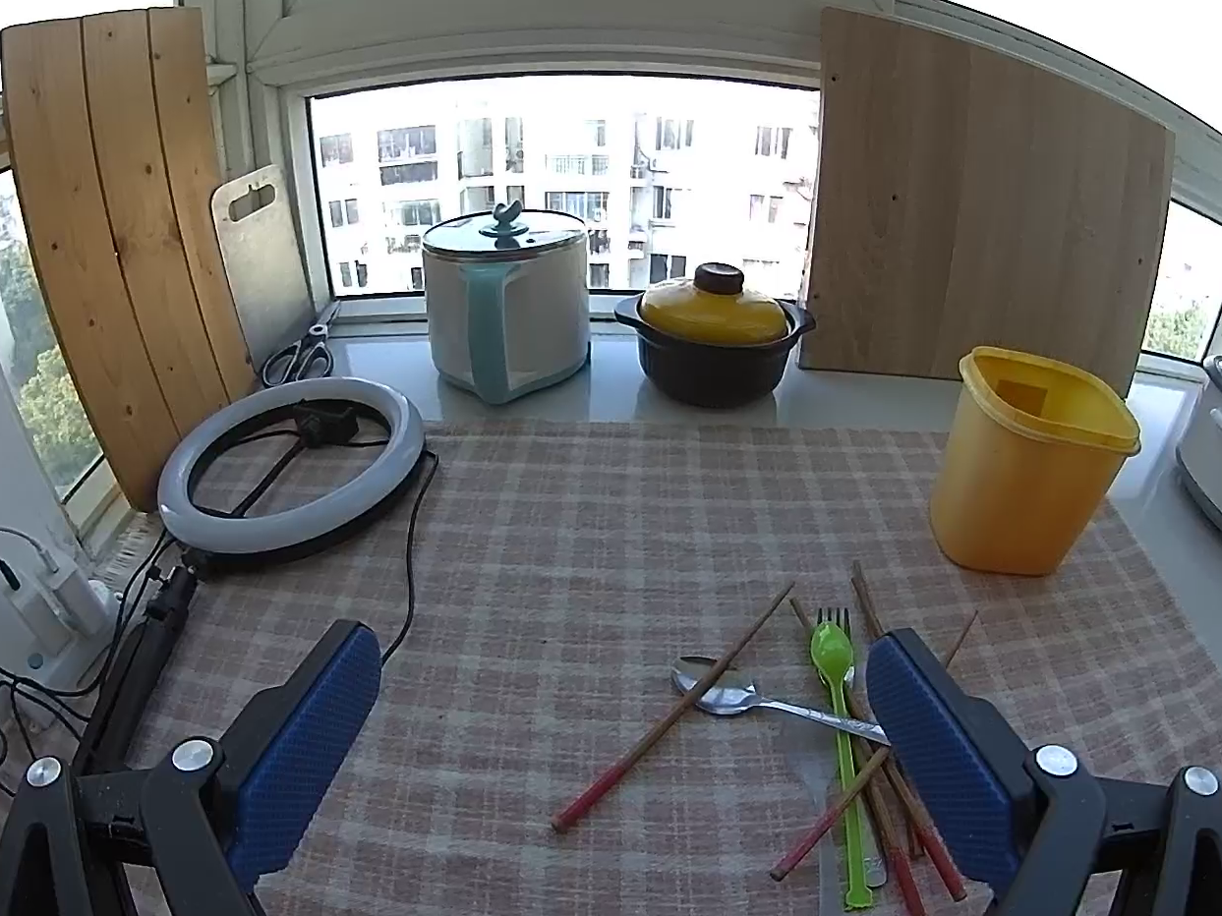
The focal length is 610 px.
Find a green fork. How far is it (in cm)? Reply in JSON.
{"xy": [831, 644], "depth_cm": 32.6}
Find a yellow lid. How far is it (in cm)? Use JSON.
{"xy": [711, 307], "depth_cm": 54.7}
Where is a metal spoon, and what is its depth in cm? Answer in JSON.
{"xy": [732, 697], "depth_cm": 32.3}
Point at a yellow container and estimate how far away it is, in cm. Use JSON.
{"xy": [1038, 439], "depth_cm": 31.6}
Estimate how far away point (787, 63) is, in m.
0.53
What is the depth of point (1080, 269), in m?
0.58
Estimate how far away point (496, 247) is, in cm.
51.8
